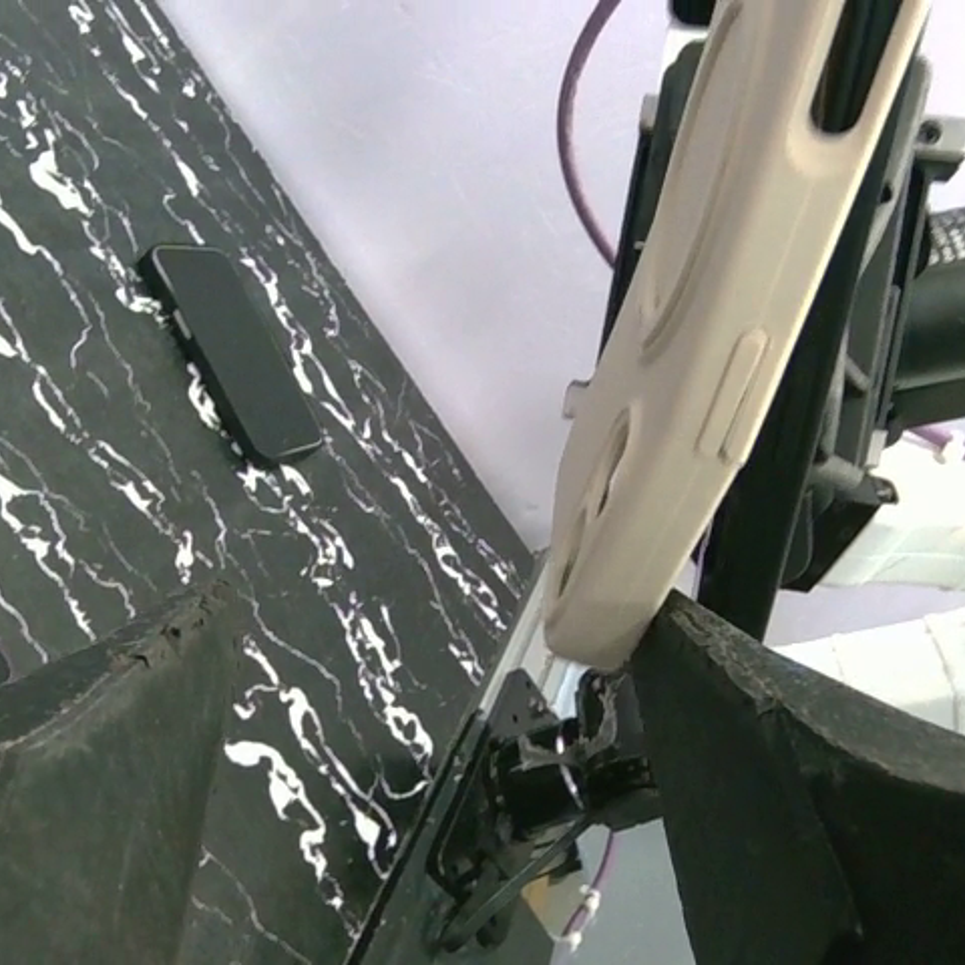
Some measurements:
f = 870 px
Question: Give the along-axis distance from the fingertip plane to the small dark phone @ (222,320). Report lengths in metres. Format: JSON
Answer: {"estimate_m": 0.350}

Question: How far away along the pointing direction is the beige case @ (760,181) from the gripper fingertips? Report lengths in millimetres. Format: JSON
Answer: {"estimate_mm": 6}

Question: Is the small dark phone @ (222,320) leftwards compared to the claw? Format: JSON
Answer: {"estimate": true}

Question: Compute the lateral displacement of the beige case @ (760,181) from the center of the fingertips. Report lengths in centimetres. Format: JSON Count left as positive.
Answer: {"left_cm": -3.7}

